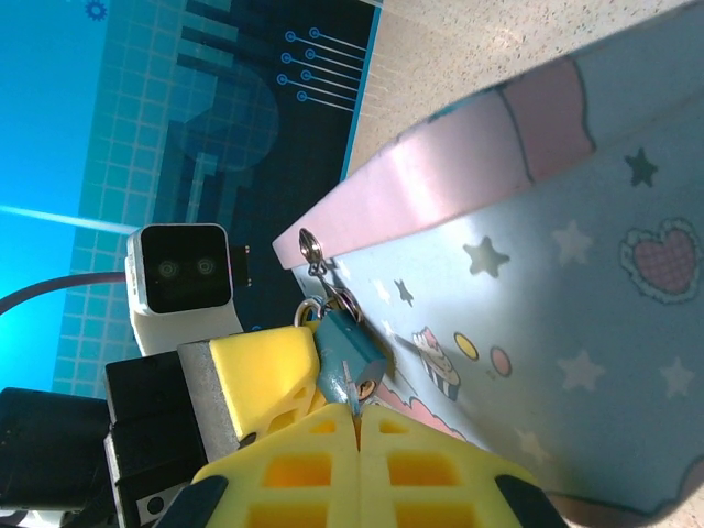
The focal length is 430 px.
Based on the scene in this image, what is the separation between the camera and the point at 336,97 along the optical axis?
0.78 meters

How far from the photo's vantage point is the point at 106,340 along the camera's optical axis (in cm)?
71.3

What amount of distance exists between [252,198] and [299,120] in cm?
16.3

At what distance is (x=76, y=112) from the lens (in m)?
0.67

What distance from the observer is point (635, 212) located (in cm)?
6.2

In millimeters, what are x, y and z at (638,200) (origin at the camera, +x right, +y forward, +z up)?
(42, 62, 10)

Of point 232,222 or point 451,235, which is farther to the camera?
point 232,222

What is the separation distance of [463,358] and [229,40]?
30.97 inches

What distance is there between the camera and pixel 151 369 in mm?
178

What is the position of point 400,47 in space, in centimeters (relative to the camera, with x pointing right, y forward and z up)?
(6.2, 56.2, 29.0)

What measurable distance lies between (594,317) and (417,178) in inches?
1.33

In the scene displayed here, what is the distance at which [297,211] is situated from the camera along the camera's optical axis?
31.09 inches

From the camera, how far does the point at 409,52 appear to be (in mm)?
525

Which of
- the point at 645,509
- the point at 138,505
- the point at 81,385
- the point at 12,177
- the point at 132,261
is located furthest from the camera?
the point at 81,385

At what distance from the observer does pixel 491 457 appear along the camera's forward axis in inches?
2.70

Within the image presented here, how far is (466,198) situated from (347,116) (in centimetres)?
77.9

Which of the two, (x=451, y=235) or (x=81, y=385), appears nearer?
(x=451, y=235)
